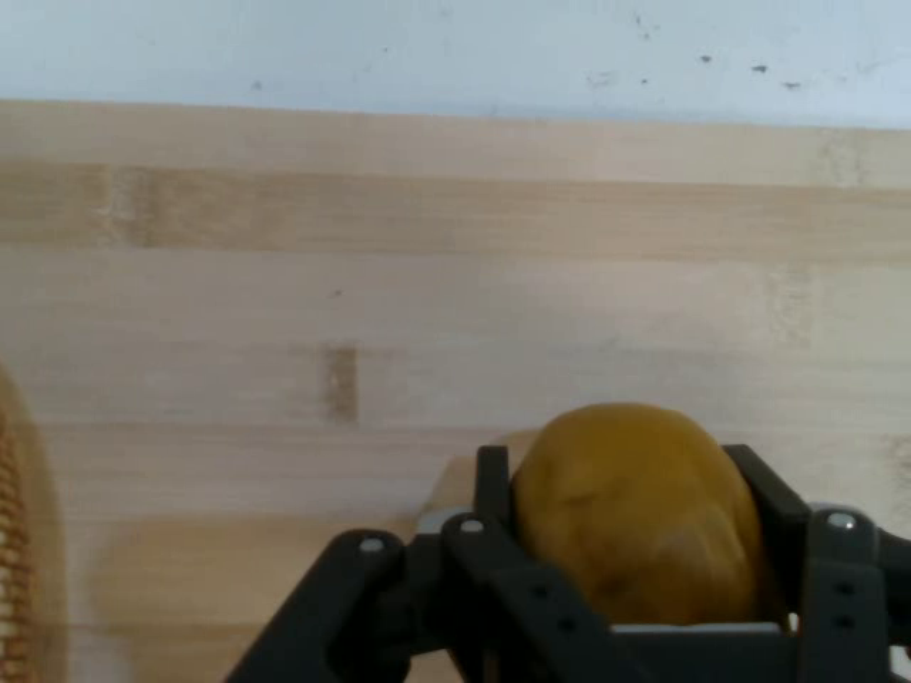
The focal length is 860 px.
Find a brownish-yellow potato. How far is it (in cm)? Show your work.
Pixel: (636, 517)
Edge pixels: (517, 521), (755, 508)
Apparent size = √((755 − 517)² + (521 − 508)²) = 238 px
Actual size ≈ 4.2 cm
Depth = focal length × actual size ÷ apparent size = 860 × 4.2 ÷ 238 = 15.2 cm
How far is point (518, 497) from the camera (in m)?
0.162
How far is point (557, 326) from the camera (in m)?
0.232
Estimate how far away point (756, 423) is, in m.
0.228
